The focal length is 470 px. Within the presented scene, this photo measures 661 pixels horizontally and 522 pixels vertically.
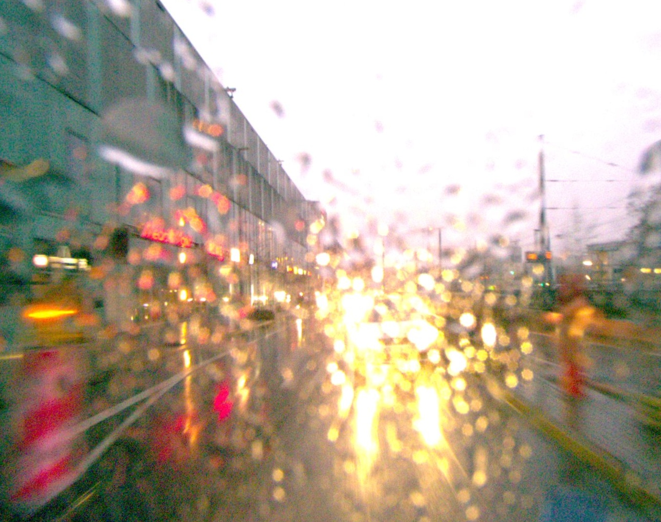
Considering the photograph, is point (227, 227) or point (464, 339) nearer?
point (464, 339)

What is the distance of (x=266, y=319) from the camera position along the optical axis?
103 feet

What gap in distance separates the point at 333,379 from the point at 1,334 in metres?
11.2

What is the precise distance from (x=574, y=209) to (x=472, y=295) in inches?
692

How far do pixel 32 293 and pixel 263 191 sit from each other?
1361 inches

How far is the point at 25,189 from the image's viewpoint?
16.0 metres

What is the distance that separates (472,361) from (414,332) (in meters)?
1.45

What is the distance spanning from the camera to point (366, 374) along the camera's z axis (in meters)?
10.2

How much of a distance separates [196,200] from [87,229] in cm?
1212

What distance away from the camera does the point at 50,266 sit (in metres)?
16.9

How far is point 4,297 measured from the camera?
48.8 ft

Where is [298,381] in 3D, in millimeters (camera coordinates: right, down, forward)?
(-619, 2494, 9545)

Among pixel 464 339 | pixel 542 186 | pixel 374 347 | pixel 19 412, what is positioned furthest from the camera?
pixel 542 186

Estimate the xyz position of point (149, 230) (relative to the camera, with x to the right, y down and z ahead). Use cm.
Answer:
(-876, -143, 2387)

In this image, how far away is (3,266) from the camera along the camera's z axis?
49.0 ft

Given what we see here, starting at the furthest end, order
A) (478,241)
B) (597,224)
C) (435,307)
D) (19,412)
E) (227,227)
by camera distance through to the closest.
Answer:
1. (478,241)
2. (227,227)
3. (597,224)
4. (435,307)
5. (19,412)

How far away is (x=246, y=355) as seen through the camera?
27.2 metres

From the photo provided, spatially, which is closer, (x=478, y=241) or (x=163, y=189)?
(x=163, y=189)

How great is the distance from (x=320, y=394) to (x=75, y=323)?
1551 cm

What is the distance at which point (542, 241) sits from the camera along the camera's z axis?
25.6 metres

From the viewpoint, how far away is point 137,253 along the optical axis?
23.0 meters

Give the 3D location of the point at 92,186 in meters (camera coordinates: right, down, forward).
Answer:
(-9.49, -2.93, 19.89)

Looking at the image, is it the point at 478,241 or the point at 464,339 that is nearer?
the point at 464,339
